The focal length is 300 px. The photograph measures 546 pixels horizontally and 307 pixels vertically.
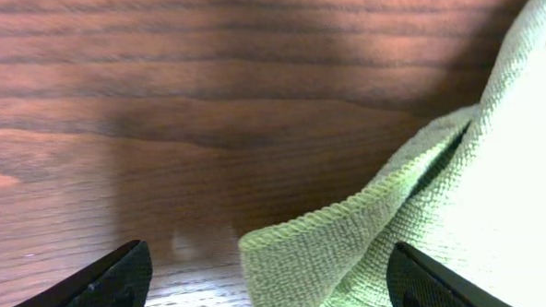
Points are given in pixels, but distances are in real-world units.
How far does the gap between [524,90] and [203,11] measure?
127 millimetres

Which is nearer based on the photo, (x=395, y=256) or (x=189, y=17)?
(x=395, y=256)

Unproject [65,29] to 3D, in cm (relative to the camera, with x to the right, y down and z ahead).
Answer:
(-8.1, -4.8, 11.3)

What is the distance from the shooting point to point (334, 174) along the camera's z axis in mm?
129

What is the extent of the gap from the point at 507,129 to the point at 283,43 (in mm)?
92

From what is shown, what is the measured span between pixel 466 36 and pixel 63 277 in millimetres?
200

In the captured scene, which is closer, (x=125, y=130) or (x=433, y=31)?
(x=125, y=130)

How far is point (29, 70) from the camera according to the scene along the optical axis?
0.364 ft

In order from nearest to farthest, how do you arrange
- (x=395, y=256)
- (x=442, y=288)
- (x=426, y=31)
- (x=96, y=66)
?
(x=442, y=288) → (x=395, y=256) → (x=96, y=66) → (x=426, y=31)

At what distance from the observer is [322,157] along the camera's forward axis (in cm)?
12.8

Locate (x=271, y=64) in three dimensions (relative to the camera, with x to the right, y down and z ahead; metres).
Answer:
(-0.001, -0.037, 0.125)

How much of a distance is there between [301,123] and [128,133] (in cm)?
6.9

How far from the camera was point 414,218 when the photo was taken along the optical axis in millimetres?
104

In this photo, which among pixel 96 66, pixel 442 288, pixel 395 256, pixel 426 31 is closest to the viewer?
pixel 442 288

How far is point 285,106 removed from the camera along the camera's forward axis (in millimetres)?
126

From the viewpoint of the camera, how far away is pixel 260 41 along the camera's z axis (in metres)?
0.124

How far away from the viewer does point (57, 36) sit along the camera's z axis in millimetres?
113

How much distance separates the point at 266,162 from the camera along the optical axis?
124 millimetres

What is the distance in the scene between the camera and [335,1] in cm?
13.0

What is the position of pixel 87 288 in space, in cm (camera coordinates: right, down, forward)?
(-4.0, 2.9, 6.4)

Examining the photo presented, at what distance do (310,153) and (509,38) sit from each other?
0.091m

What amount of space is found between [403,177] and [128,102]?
105 millimetres
